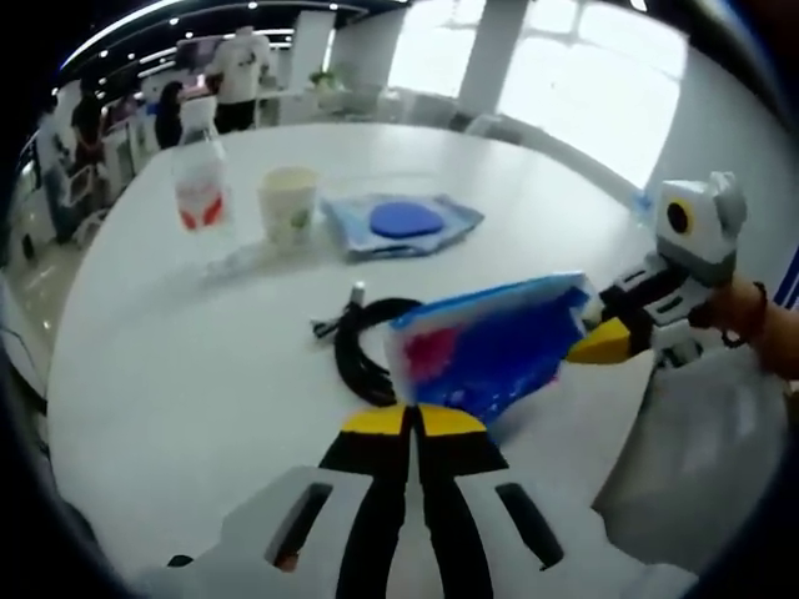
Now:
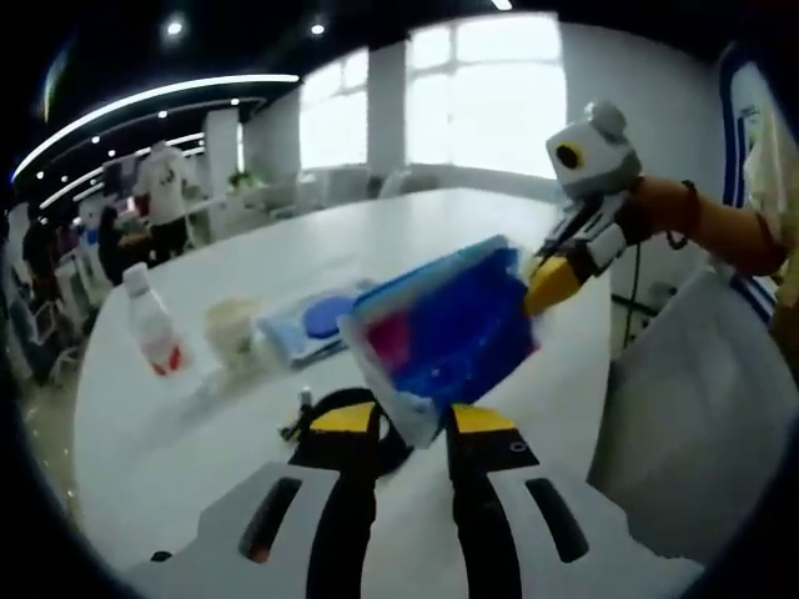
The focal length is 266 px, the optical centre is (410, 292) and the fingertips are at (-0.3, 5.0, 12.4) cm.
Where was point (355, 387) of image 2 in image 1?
[412, 299]
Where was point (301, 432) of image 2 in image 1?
[341, 333]
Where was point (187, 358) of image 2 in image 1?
[229, 214]
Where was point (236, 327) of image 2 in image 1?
[299, 195]
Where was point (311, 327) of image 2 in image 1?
[377, 224]
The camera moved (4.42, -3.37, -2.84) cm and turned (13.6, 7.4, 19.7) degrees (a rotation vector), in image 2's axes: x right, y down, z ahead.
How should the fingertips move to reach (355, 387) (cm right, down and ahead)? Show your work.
Same point in image 1: (412, 299)
Lens distortion: too large to triangulate
Depth by eye ≈ 26.8 cm
Right of the camera ≈ -5.9 cm
Down from the camera ≈ 10.2 cm
From the fingertips = (right, down, depth) - fingertips = (-5.9, 10.2, 26.8) - (-0.3, 5.0, 12.4) = (-5.6, 5.2, 14.4) cm
Would the fingertips close on that exact spot? no
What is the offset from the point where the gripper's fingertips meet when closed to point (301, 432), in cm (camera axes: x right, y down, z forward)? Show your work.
Same point in image 1: (341, 333)
Lens distortion: too large to triangulate
Depth by eye ≈ 21.1 cm
Right of the camera ≈ -10.3 cm
Down from the camera ≈ 13.3 cm
From the fingertips = (right, down, depth) - fingertips = (-10.3, 13.3, 21.1) - (-0.3, 5.0, 12.4) = (-10.0, 8.3, 8.7) cm
Would the fingertips close on that exact spot? no
